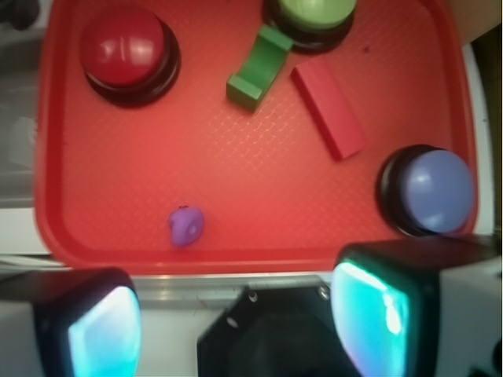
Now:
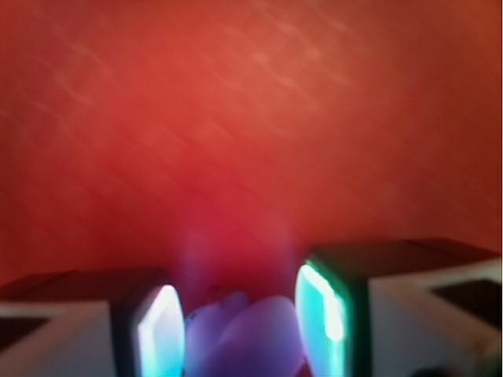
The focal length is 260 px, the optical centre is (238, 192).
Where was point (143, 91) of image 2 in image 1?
[156, 159]
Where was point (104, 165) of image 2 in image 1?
[142, 178]
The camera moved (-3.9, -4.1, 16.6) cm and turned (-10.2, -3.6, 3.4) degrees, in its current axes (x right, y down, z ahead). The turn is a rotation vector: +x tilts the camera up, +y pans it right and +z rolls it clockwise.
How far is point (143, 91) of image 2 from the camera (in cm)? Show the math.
Match in image 1: (156, 159)
Lens distortion: small
Corrected for the turn = (156, 159) rotated by (10.2, 3.6, -3.4) degrees = (168, 116)
Parallax in x = 168 - 143 = 25 px
Pixels from centre = 168 - 238 = -70 px
Depth = (focal length * move right - pixels from centre * move ahead) / parallax = (260 * (-3.9) - (-70) * 16.6) / 25 = (-1014 - (-1162)) / 25 = 148 / 25 = 5.9 cm
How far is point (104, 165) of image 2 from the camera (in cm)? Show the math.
Match in image 1: (142, 178)
Lens distortion: small
Corrected for the turn = (142, 178) rotated by (10.2, 3.6, -3.4) degrees = (156, 137)
Parallax in x = 156 - 104 = 52 px
Pixels from centre = 156 - 238 = -82 px
Depth = (focal length * move right - pixels from centre * move ahead) / parallax = (260 * (-3.9) - (-82) * 16.6) / 52 = (-1014 - (-1361.2)) / 52 = 347.2 / 52 = 6.7 cm
